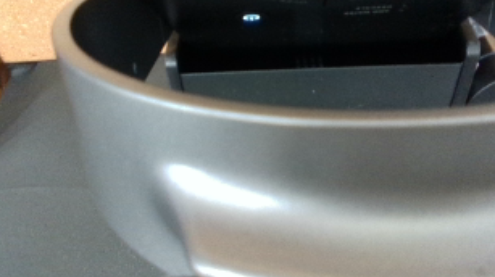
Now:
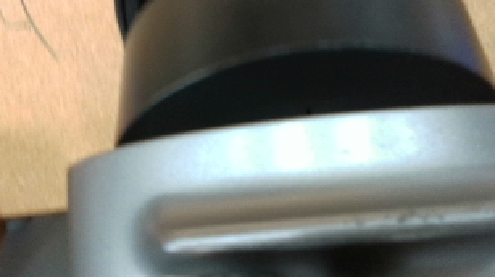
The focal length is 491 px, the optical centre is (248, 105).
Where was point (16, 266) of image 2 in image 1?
[21, 107]
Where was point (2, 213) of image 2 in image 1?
[6, 58]
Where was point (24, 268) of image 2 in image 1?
[29, 108]
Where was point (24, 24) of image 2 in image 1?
out of view
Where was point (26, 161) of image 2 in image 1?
[28, 2]
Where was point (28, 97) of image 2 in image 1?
out of view
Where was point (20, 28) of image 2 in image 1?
out of view
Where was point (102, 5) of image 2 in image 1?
out of view
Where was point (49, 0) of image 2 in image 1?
out of view
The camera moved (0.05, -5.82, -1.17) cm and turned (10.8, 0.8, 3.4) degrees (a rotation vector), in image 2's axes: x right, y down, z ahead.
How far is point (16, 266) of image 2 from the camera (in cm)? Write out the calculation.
In image 1: (21, 107)
Lens distortion: small
With the camera's turn undone = (21, 107) rotated by (-10.8, -0.8, -3.4) degrees = (11, 215)
Shift in y = 215 − 266 = -51 px
Pixels from centre = 215 − 105 = 110 px
Depth = (focal length × move down − pixels from centre × move ahead) ÷ shift = (491 × (-5.82) − 110 × (-1.17)) ÷ (-51) = (-2857.62 − (-128.7)) ÷ (-51) = -2728.92 ÷ (-51) = 53.5 cm
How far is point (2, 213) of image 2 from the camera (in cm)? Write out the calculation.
In image 1: (6, 58)
Lens distortion: small
With the camera's turn undone = (6, 58) rotated by (-10.8, -0.8, -3.4) degrees = (-3, 166)
Shift in y = 166 − 213 = -47 px
Pixels from centre = 166 − 105 = 61 px
Depth = (focal length × move down − pixels from centre × move ahead) ÷ shift = (491 × (-5.82) − 61 × (-1.17)) ÷ (-47) = (-2857.62 − (-71.37)) ÷ (-47) = -2786.25 ÷ (-47) = 59.3 cm
